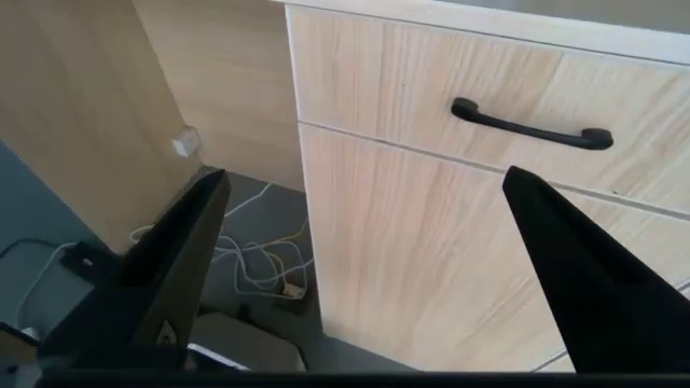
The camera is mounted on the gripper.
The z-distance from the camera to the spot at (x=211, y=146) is 1329 millimetres.
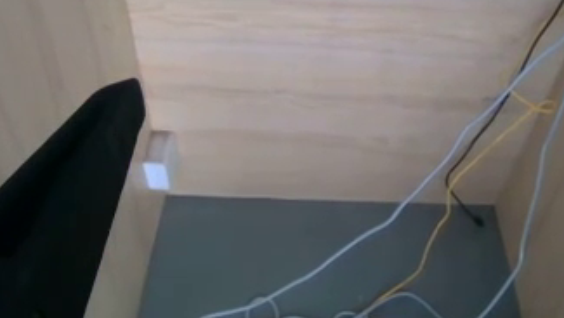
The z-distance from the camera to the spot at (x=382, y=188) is 1218 millimetres.
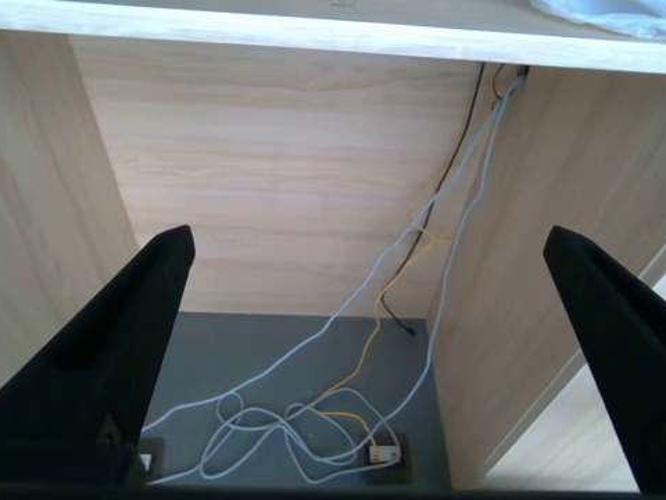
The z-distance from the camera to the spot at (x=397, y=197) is 984 millimetres.
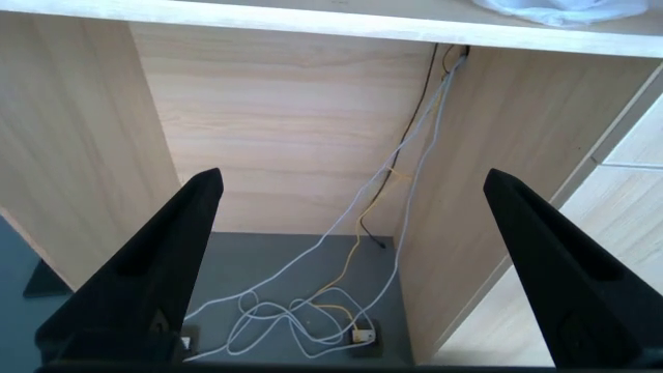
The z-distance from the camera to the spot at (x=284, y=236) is 1240 millimetres.
